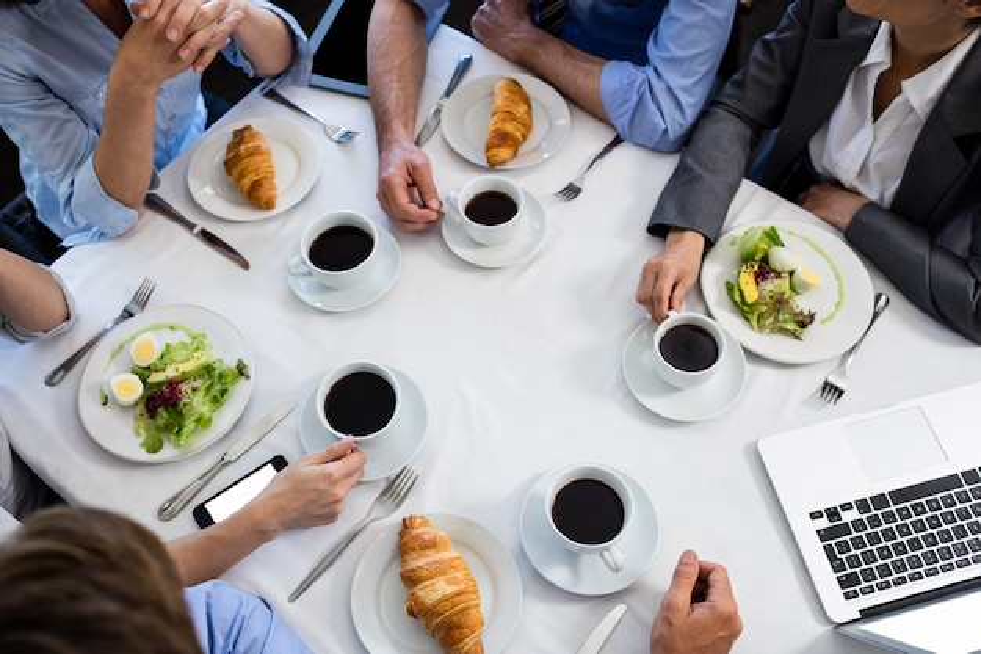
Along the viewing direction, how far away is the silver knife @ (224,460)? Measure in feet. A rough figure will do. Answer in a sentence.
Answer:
The distance from the camera to the silver knife @ (224,460) is 4 feet.
